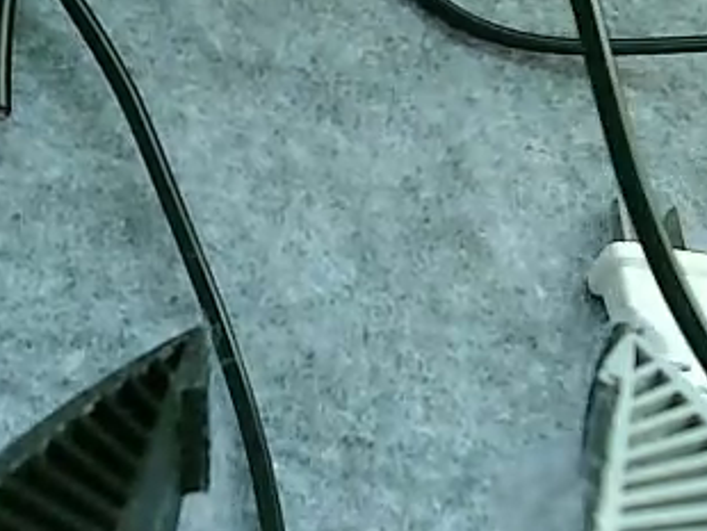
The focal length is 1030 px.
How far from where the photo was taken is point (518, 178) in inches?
8.32

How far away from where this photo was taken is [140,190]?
18.3 centimetres

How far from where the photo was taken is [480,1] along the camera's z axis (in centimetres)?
22.2

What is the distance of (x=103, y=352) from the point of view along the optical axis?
0.567 feet

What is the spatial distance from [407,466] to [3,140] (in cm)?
9.2

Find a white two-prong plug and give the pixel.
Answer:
(632, 279)

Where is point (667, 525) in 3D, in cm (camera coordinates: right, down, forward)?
(3.0, 2.5, 10.4)

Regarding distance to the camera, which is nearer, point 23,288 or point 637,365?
point 637,365

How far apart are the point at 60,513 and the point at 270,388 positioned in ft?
0.286

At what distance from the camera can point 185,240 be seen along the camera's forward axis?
0.175m

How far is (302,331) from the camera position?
18.6 centimetres

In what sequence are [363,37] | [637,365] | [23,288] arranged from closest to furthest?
[637,365]
[23,288]
[363,37]

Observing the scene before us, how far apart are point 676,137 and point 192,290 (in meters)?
0.113

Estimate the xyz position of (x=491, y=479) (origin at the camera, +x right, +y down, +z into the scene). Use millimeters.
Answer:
(25, 38, 190)

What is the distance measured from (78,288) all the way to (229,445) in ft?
0.122

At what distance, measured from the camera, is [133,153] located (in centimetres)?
18.4

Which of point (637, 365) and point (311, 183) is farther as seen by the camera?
point (311, 183)

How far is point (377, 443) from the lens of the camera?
185 mm
